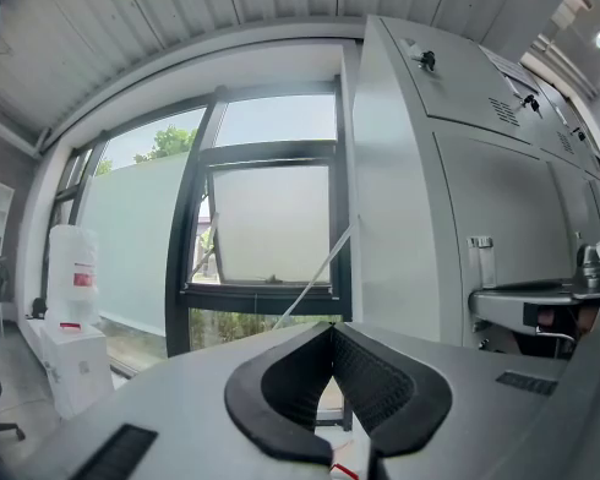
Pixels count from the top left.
Input: Which of these two is further from the camera: pixel (x=465, y=110), pixel (x=327, y=336)?
Output: Pixel (x=465, y=110)
Input: which of pixel (x=256, y=258) and pixel (x=175, y=121) does the camera see from farther away
Output: Pixel (x=175, y=121)
Input: Give me the depth of pixel (x=372, y=268). (in cm) A rough figure will do.
Output: 44 cm
